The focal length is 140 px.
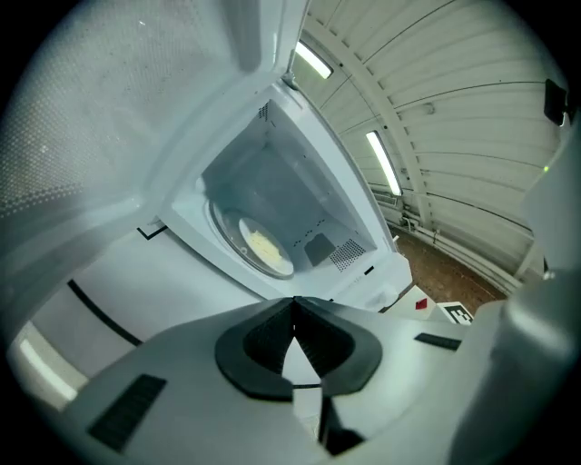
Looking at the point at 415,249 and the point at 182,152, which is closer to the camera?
the point at 182,152

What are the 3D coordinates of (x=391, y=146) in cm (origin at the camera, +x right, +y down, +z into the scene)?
(165.6, -138.8, 173.0)

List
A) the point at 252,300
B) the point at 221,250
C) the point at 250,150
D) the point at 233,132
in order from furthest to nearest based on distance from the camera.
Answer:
1. the point at 250,150
2. the point at 252,300
3. the point at 221,250
4. the point at 233,132

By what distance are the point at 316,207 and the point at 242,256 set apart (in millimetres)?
292

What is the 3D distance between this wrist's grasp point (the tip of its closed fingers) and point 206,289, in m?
0.134

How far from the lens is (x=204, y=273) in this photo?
6.97 inches

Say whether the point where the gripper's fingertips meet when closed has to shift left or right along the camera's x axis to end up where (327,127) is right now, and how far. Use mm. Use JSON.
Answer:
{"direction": "right", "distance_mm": 34}

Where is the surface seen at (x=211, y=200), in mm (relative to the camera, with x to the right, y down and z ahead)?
(-146, -59, 235)

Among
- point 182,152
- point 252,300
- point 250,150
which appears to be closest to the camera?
point 182,152

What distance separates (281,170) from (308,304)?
0.359 metres

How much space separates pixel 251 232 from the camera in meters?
0.249

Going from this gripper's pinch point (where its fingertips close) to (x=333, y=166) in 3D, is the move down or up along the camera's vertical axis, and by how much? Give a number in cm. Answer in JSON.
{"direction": "up", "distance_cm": 13.0}

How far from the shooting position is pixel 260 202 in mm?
396

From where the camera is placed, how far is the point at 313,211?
42.4 cm

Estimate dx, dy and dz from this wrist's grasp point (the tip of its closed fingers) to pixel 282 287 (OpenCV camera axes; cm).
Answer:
(-2.1, 4.5, 12.4)

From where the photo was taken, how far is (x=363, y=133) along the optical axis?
2043 mm

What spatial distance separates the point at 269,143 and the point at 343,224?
27.0cm

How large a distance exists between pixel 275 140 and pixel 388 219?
375.1 centimetres

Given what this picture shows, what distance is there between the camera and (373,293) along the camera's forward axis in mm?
211

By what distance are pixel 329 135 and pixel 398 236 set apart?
3365 millimetres

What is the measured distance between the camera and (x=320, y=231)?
38.7 centimetres

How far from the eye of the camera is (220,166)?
0.251 meters

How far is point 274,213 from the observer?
0.418 meters

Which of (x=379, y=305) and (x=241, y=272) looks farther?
(x=379, y=305)

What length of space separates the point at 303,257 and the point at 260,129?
299mm

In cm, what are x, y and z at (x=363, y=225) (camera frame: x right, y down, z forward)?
(11.2, -0.9, 19.4)

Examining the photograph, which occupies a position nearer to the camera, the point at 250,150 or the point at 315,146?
the point at 315,146
